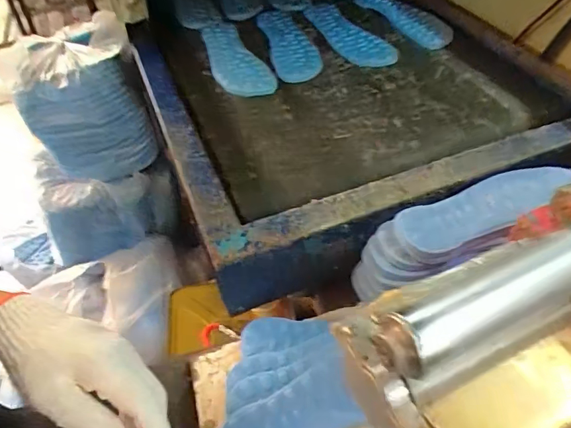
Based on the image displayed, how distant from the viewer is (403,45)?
30.73 inches

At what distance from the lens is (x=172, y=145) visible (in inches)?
23.71

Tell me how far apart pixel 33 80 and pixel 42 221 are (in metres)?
0.413

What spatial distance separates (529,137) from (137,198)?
2.588ft

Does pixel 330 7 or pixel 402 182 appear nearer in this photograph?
pixel 402 182

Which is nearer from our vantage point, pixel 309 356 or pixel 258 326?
pixel 309 356

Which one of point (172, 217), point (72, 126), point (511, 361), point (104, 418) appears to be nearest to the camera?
point (511, 361)

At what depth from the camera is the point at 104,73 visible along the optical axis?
2.974ft

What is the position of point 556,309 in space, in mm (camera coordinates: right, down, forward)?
(191, 68, 322)

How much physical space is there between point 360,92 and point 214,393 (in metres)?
0.467

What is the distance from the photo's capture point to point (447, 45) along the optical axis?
2.563 feet

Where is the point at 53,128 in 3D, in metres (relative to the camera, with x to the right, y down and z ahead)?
(-0.477, -0.177, 0.961)

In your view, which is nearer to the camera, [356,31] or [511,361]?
[511,361]

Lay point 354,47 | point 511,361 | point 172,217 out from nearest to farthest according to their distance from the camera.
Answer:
point 511,361 → point 354,47 → point 172,217

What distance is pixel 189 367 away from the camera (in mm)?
523

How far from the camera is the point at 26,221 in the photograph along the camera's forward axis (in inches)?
48.77

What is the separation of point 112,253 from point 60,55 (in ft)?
1.410

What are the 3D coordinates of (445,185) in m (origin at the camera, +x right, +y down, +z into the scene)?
(0.192, -0.034, 0.548)

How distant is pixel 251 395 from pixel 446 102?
47.4cm

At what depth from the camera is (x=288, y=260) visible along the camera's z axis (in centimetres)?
51.4

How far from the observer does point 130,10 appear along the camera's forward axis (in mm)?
768

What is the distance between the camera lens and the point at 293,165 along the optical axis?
592mm

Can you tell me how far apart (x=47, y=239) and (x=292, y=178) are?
843 millimetres
